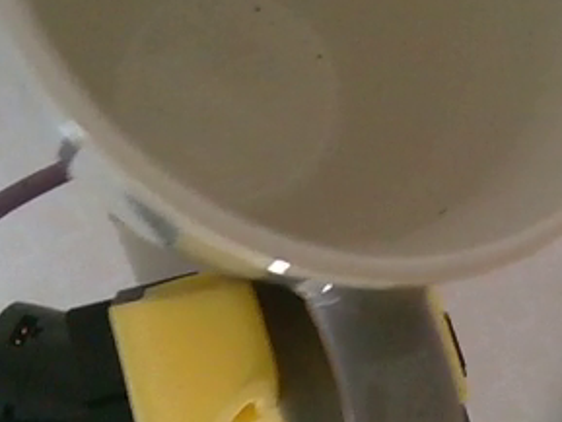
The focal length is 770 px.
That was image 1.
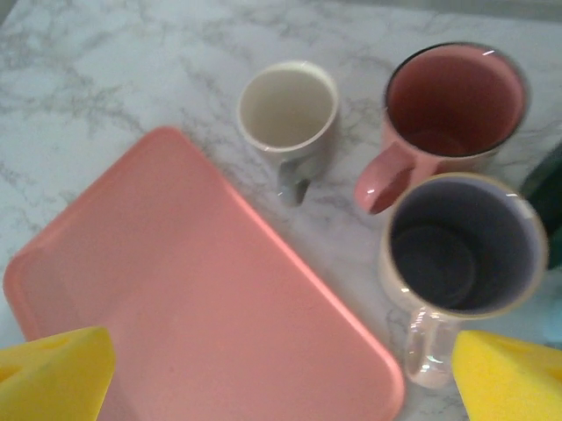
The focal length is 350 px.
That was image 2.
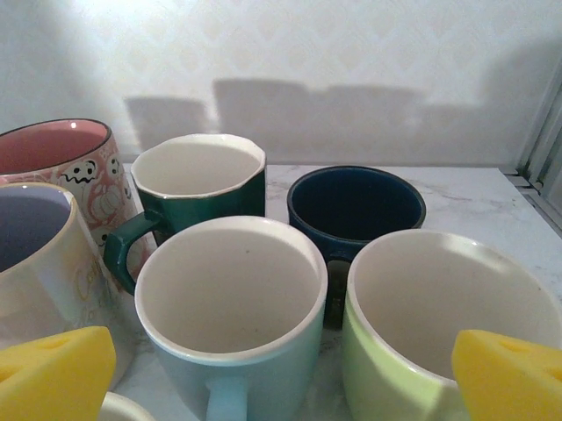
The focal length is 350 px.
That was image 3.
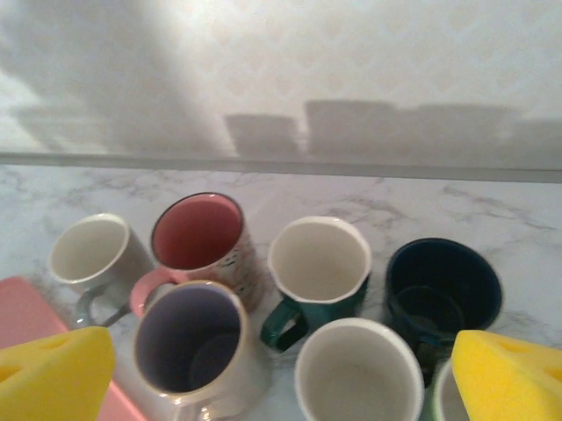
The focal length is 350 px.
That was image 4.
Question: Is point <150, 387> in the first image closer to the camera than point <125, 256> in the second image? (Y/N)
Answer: Y

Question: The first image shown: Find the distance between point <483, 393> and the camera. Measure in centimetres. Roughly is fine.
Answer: roughly 72 centimetres

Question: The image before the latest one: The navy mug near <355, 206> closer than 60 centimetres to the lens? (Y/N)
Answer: Y

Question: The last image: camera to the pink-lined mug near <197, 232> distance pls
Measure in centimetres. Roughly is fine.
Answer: roughly 35 centimetres

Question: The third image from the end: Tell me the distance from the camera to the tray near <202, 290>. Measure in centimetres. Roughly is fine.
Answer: roughly 34 centimetres

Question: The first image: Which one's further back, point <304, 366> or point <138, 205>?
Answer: point <304, 366>

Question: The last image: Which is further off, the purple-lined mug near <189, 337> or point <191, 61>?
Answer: point <191, 61>

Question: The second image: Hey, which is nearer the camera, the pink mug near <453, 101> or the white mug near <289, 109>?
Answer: the pink mug

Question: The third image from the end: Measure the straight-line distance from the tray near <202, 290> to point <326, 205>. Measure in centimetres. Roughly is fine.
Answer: roughly 15 centimetres

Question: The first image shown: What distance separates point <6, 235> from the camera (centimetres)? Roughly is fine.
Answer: roughly 67 centimetres

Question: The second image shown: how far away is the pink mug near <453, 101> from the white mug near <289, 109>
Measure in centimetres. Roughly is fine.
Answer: roughly 13 centimetres

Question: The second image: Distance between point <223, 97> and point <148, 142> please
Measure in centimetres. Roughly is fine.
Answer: roughly 11 centimetres

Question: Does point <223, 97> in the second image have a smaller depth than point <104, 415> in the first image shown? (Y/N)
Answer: N

